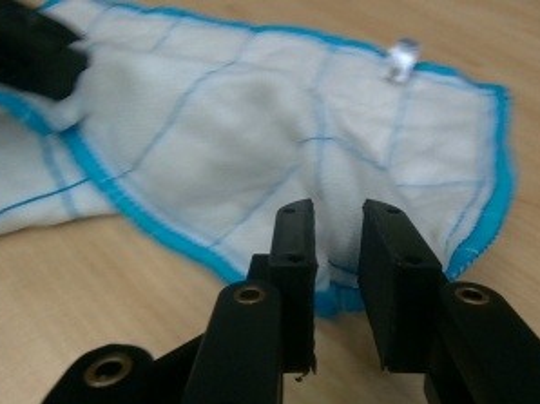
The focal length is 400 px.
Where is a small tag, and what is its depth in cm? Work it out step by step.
Pixel: (403, 58)
Opposite edges: (388, 61), (417, 61)
Apparent size = 417 - 388 = 29 px
Physical size: about 1.6 cm
Distance from the camera = focal length * physical size / apparent size = 400 * 1.6 / 29 = 22.1 cm
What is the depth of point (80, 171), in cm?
15.9
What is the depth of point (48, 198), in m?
0.156
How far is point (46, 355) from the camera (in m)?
0.129
